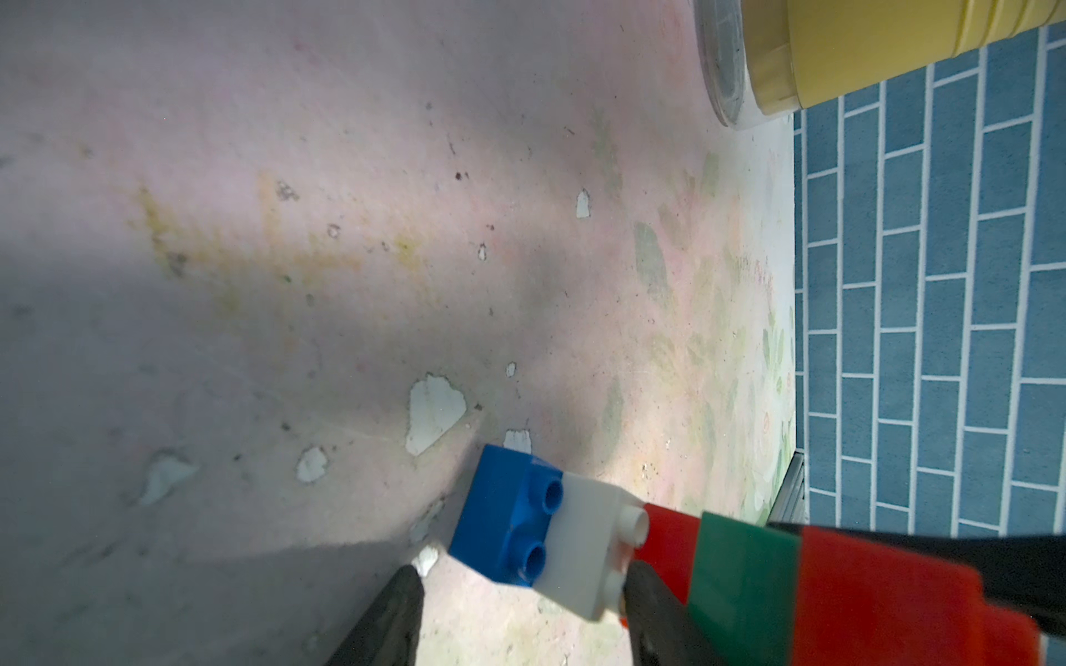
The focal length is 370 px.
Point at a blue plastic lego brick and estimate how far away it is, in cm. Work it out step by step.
Location: (516, 489)
Edge pixels: (466, 502), (547, 529)
Apparent size = √((547 - 466)² + (529 - 502)²) = 85 px
True size ≈ 2.4 cm
Depth = focal length × true size / apparent size = 370 × 2.4 / 85 = 10.4 cm
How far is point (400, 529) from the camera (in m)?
0.093
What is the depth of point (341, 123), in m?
0.080
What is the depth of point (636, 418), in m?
0.182
